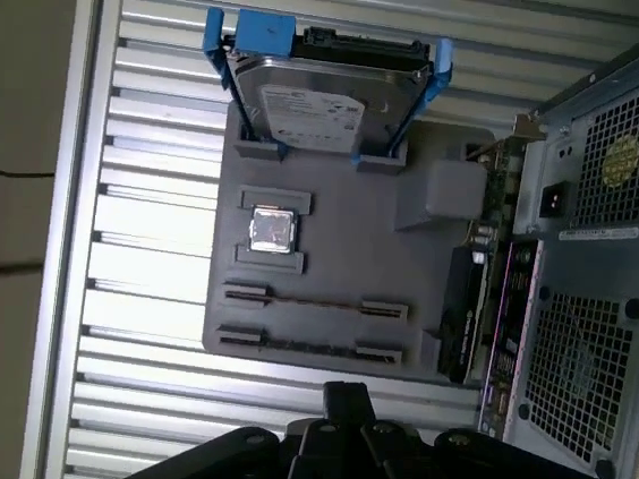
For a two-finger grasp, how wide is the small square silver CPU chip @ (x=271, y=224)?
1.4 in
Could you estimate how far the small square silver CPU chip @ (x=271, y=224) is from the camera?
13.6 in
